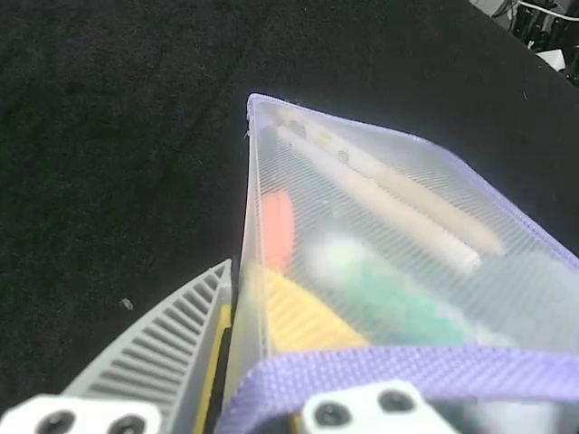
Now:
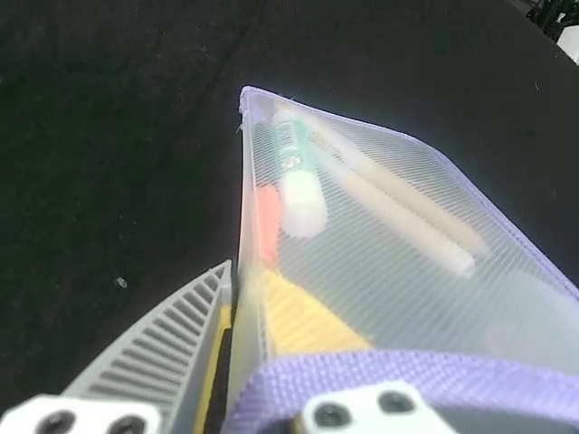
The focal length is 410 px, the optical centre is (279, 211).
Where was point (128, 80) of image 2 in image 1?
[129, 100]
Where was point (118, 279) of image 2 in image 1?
[123, 302]
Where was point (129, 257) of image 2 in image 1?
[134, 278]
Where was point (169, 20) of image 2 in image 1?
[167, 42]
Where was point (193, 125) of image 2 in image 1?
[194, 142]
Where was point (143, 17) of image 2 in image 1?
[142, 40]
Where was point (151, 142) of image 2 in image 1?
[153, 160]
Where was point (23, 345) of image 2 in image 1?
[23, 378]
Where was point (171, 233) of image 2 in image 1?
[176, 252]
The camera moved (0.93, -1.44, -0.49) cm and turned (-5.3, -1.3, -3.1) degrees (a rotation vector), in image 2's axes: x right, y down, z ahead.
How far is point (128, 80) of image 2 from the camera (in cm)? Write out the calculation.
Match in image 1: (129, 100)
Lens distortion: small
Without the rotation = (129, 100) rotated by (5.3, 1.3, 3.1) degrees = (142, 51)
Parallax in y = 51 - 80 = -29 px
Pixels from centre = 51 - 211 = -160 px
Depth = (focal length * move down - pixels from centre * move ahead) / parallax = (410 * (-1.44) - (-160) * (-0.49)) / (-29) = (-590.4 - 78.4) / (-29) = -668.8 / (-29) = 23.1 cm
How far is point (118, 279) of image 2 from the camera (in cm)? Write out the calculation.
Match in image 1: (123, 302)
Lens distortion: small
Without the rotation = (123, 302) rotated by (5.3, 1.3, 3.1) degrees = (132, 254)
Parallax in y = 254 - 279 = -25 px
Pixels from centre = 254 - 211 = 43 px
Depth = (focal length * move down - pixels from centre * move ahead) / parallax = (410 * (-1.44) - 43 * (-0.49)) / (-25) = (-590.4 - (-21.07)) / (-25) = -569.33 / (-25) = 22.8 cm
